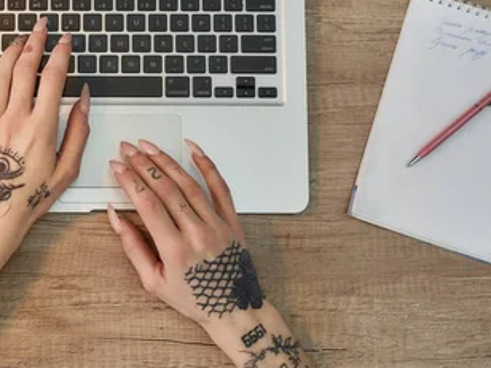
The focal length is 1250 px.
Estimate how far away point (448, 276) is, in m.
1.08
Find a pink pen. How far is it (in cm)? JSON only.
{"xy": [469, 115], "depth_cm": 108.8}
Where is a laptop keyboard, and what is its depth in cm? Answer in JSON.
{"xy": [136, 34], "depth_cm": 109.3}
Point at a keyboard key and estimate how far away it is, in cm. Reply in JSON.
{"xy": [115, 86], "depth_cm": 108.7}
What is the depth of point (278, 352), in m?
1.04
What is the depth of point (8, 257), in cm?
106.2
